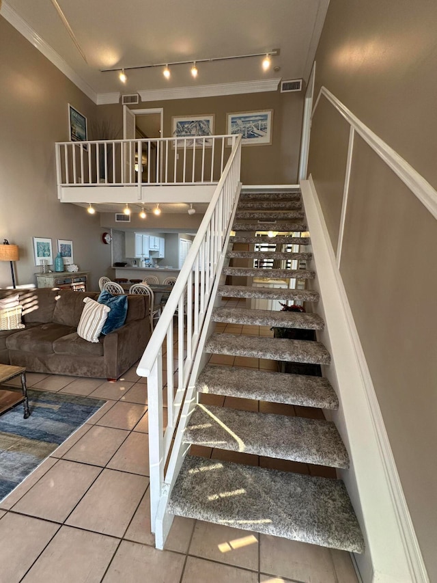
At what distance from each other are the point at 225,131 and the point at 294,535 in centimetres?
617

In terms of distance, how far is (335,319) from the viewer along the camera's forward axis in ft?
5.62

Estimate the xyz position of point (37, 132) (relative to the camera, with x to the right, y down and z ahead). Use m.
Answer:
(-3.09, -2.72, 4.35)

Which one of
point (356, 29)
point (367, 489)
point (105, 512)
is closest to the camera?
point (367, 489)

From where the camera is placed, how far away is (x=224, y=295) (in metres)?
2.26

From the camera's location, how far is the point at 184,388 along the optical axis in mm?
1422

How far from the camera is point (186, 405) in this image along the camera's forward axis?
4.74 ft

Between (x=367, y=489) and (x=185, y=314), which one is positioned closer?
(x=367, y=489)

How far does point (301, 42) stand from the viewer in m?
4.06

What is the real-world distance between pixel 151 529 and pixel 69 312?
2.73 metres

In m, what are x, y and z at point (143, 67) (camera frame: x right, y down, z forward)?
(-1.36, -4.09, 4.65)

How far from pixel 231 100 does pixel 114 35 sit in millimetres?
2284

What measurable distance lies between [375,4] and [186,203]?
354cm

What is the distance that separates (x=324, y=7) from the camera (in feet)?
10.5

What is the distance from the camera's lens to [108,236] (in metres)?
6.54

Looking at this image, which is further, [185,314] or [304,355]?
[185,314]

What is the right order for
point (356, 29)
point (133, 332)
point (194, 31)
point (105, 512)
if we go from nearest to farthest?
1. point (105, 512)
2. point (356, 29)
3. point (133, 332)
4. point (194, 31)

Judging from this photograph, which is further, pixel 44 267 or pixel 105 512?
pixel 44 267

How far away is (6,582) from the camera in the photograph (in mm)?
1060

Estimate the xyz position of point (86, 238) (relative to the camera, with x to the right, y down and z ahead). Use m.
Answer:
(-3.01, -1.21, 5.79)

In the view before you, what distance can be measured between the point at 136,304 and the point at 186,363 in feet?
5.79

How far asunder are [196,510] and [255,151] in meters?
5.87

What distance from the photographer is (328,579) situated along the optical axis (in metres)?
1.09
